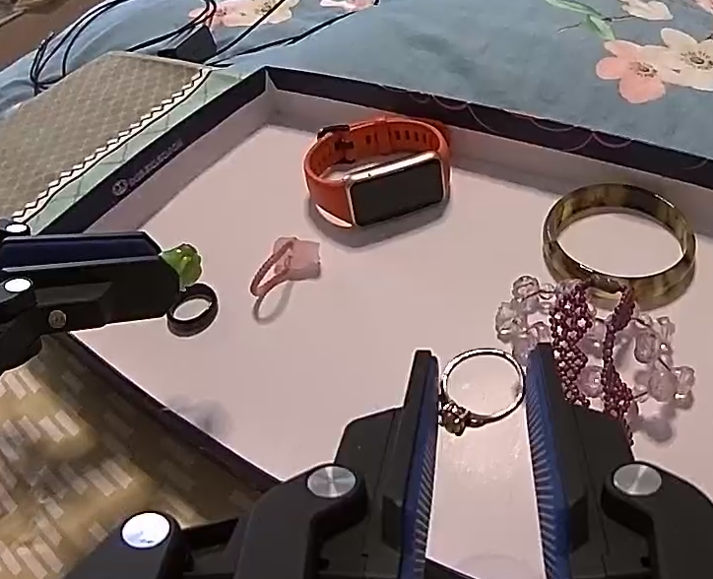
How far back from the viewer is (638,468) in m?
0.078

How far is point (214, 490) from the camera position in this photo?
18.7 centimetres

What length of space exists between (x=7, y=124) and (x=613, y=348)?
18.15 inches

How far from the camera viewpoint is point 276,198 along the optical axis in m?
0.286

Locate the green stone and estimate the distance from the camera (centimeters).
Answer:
(182, 263), 18.0 centimeters

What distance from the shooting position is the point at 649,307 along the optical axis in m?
0.203

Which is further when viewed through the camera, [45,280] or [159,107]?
[159,107]

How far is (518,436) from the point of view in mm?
180

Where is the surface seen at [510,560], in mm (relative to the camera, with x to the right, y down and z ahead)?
(39, 77, 154)

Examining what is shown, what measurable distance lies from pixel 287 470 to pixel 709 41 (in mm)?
526

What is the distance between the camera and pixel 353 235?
25.8 centimetres

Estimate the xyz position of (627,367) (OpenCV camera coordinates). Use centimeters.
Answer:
(8.9, 2.8, 18.6)

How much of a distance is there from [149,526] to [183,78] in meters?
0.385

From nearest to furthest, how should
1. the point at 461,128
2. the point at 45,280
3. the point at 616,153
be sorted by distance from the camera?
the point at 45,280 → the point at 616,153 → the point at 461,128

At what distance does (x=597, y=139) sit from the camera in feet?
0.775

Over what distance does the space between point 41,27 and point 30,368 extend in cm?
207.6

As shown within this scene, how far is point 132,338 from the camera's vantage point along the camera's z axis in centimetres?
23.8

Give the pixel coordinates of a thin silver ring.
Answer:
(451, 416)

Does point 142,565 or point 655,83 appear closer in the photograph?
point 142,565
